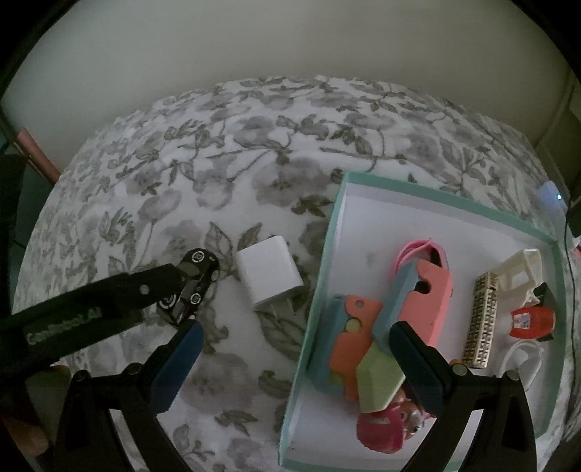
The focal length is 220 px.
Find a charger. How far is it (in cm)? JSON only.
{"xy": [271, 279], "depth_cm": 15.3}
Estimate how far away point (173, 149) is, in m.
0.272
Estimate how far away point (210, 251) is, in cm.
19.0
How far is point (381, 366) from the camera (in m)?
0.109
